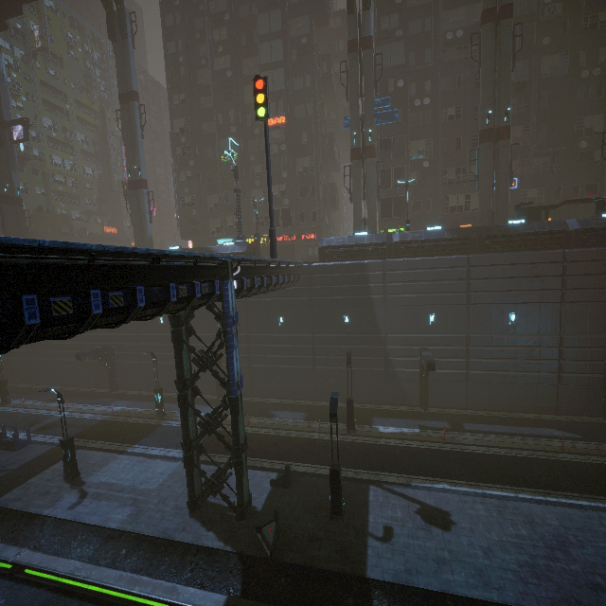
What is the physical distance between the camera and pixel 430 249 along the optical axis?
2338cm

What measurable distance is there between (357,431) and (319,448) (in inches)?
130

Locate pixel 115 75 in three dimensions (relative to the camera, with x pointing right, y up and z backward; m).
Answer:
(-40.86, 49.51, -65.88)

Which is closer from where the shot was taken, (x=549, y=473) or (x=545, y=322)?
(x=549, y=473)

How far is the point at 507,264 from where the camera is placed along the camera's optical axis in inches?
859

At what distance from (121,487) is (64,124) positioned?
6613 cm

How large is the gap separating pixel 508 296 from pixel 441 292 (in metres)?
4.53

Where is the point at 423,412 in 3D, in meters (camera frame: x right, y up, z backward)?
(9.39, -8.51, -23.58)

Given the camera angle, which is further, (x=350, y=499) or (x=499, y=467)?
(x=499, y=467)

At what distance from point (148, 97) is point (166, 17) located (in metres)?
44.3

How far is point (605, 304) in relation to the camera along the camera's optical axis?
2081 centimetres

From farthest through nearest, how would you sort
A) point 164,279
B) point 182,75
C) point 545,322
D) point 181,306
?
point 182,75, point 545,322, point 181,306, point 164,279

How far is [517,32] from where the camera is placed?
29.3 metres

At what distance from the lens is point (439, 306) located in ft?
76.6

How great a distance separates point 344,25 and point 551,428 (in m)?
51.7

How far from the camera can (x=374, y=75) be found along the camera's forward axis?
26625mm

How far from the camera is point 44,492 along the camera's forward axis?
54.5 feet

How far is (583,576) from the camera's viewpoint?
10891 millimetres

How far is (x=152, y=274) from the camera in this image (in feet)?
27.8

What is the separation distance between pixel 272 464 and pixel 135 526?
7.20m

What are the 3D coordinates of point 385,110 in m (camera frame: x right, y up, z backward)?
(7.56, 17.58, -27.64)

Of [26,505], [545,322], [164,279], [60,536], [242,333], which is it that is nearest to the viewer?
[164,279]
